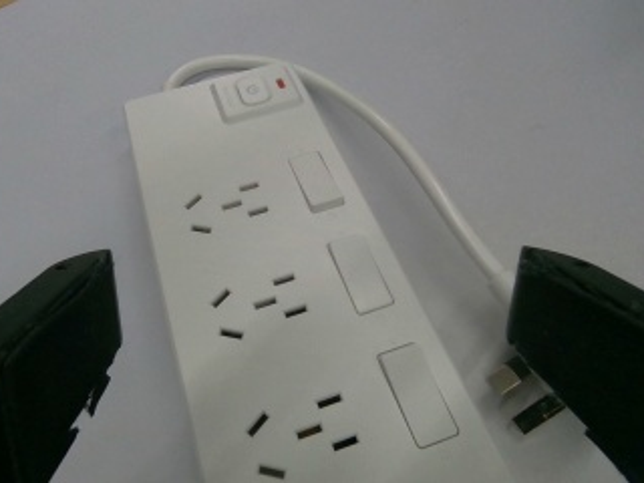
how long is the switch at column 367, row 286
Roughly 2.8 centimeters.
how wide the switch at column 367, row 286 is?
Close to 1.4 centimeters.
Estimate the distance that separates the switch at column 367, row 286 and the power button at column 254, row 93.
Around 10.7 centimeters, point to point.
